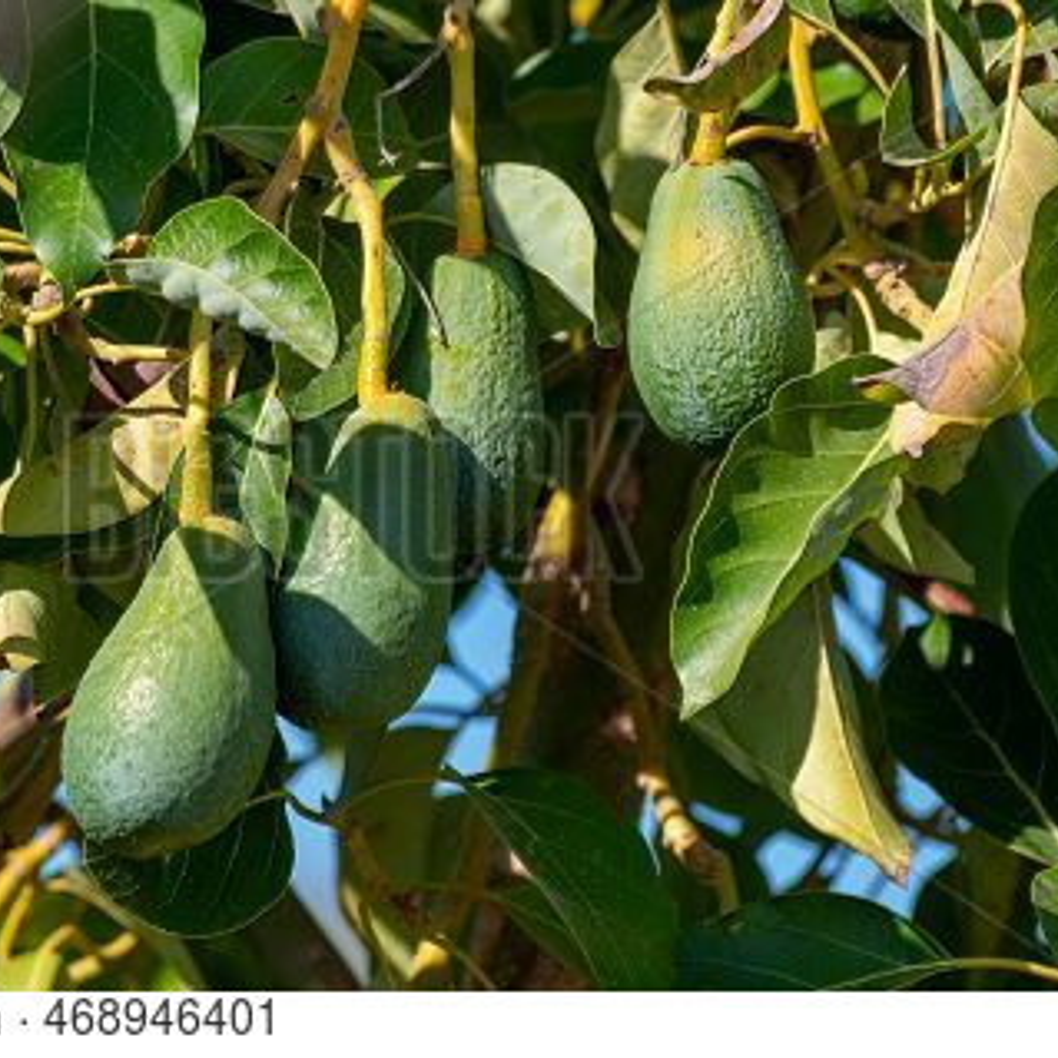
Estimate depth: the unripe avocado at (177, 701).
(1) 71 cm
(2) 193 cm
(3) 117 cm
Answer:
3
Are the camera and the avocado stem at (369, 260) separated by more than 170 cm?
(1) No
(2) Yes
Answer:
1
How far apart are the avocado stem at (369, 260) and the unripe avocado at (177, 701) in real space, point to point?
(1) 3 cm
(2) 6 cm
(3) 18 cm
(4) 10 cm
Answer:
3
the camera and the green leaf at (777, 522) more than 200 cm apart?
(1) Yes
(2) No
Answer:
2
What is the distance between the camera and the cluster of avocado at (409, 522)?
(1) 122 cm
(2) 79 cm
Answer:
1
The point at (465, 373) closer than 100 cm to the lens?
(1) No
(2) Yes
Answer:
1
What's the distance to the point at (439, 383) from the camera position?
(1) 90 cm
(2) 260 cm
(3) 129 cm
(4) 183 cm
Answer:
3
